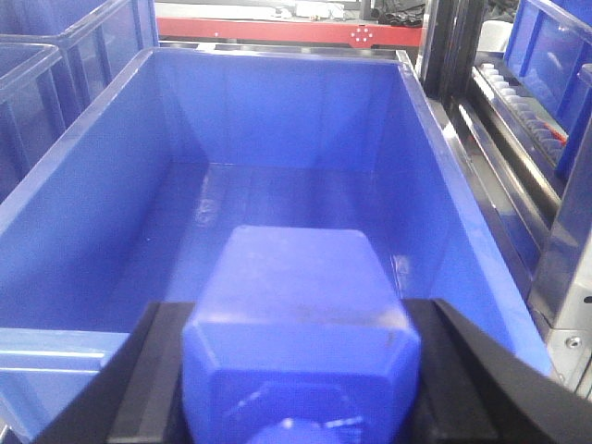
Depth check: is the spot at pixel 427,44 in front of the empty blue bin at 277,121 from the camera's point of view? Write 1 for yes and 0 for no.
0

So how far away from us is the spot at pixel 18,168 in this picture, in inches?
21.5 in.

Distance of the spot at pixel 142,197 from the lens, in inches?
22.3 in.

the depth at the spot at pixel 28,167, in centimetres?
55.8 cm.

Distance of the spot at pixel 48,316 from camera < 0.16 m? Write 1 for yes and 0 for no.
0

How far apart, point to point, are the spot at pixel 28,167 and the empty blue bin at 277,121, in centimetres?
32.2 cm.

